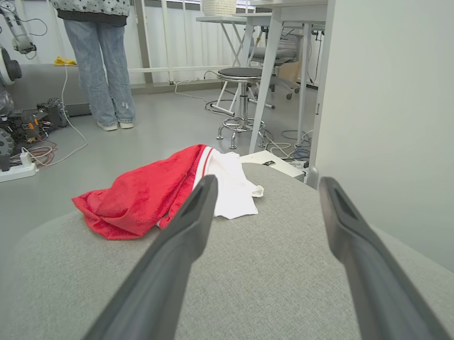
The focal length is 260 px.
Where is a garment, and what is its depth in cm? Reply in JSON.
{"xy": [94, 36], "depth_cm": 148.4}
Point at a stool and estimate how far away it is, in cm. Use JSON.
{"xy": [245, 75], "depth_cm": 141.9}
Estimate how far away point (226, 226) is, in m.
0.40
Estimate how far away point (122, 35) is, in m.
1.58
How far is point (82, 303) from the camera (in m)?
0.29
